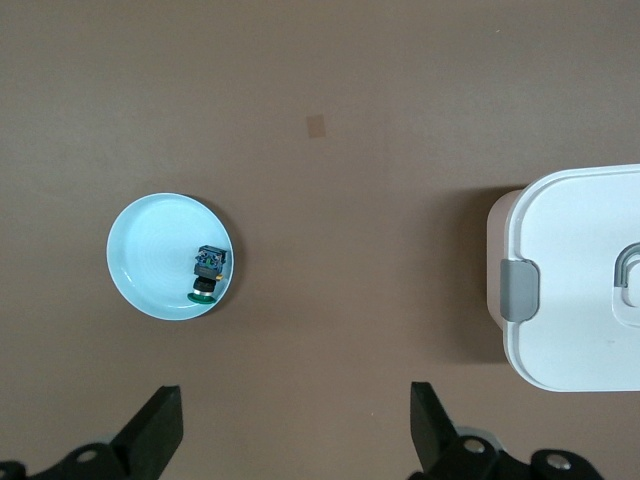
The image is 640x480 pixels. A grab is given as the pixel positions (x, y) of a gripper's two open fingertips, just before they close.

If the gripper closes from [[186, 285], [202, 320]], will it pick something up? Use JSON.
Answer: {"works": true}

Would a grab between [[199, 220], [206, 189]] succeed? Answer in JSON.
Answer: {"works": true}

